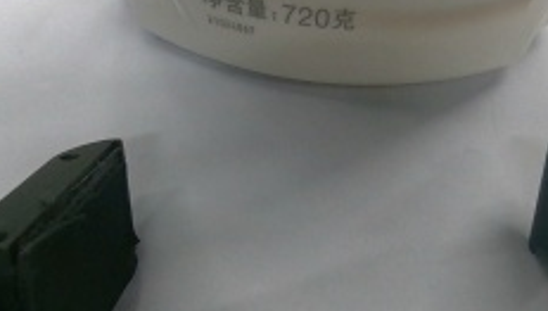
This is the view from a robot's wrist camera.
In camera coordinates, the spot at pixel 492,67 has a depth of 11 centimeters.
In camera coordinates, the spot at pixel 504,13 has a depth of 10 centimeters.
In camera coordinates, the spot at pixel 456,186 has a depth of 11 centimeters.
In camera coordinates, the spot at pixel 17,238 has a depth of 6 centimeters.
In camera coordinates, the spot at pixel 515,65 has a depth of 12 centimeters.
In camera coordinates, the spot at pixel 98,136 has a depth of 12 centimeters.
